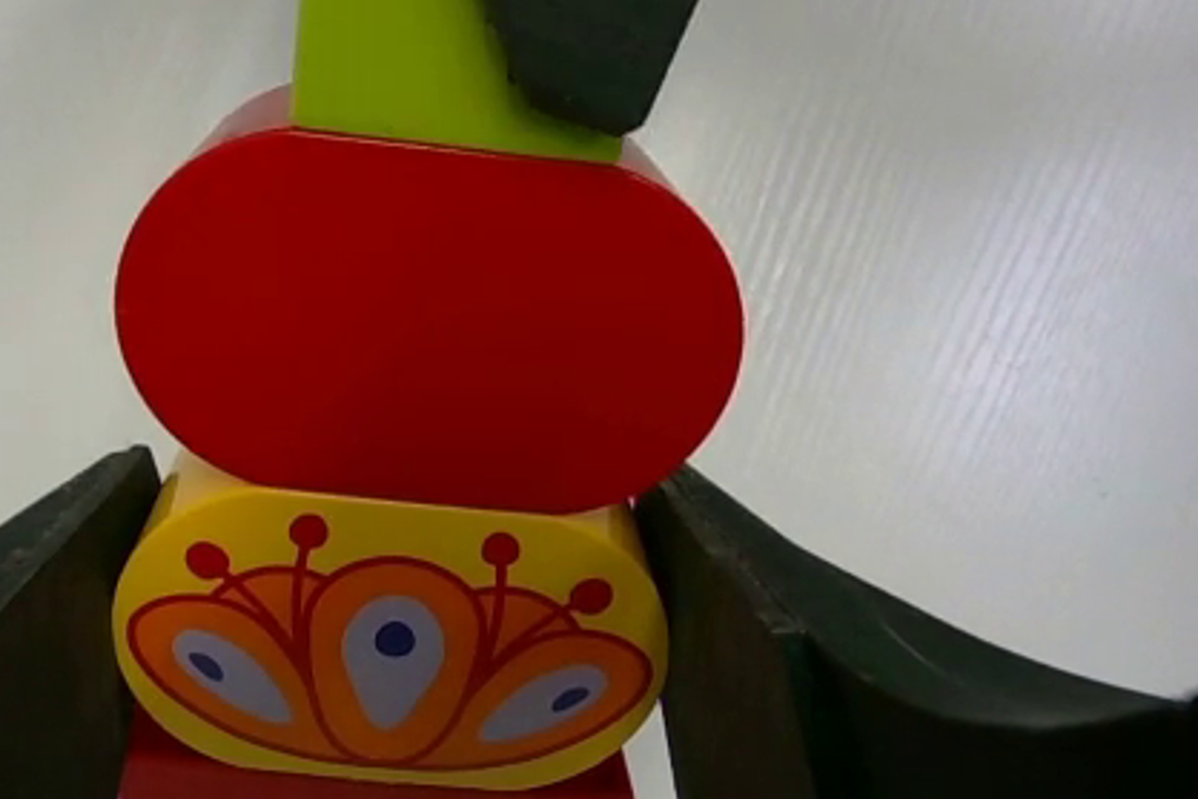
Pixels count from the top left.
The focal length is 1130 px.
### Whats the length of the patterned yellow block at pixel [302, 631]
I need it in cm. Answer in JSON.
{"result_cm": 6.0}

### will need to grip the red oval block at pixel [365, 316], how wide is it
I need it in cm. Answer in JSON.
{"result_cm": 3.7}

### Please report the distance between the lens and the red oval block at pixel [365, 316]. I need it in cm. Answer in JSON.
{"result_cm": 11.0}

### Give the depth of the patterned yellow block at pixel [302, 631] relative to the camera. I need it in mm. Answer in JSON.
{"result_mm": 122}

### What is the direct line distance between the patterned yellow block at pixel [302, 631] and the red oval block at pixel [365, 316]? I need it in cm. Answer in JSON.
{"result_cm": 3.7}

